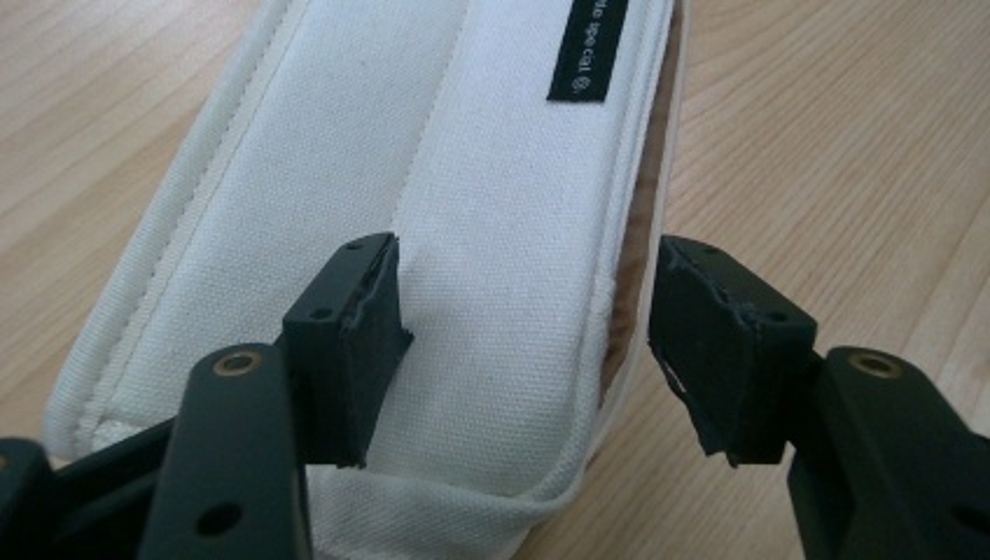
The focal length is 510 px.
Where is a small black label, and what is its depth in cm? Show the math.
Pixel: (589, 45)
Endpoints: (561, 43), (615, 57)
Size in pixels = √((615 − 561)² + (57 − 43)²) = 56 px
Real size ≈ 1.7 cm
Depth = focal length × real size ÷ size in pixels = 510 × 1.7 ÷ 56 = 15.5 cm
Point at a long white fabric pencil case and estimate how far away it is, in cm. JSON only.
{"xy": [456, 122], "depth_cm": 14.6}
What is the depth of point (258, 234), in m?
0.132
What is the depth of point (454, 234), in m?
0.127
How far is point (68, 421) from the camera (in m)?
0.108
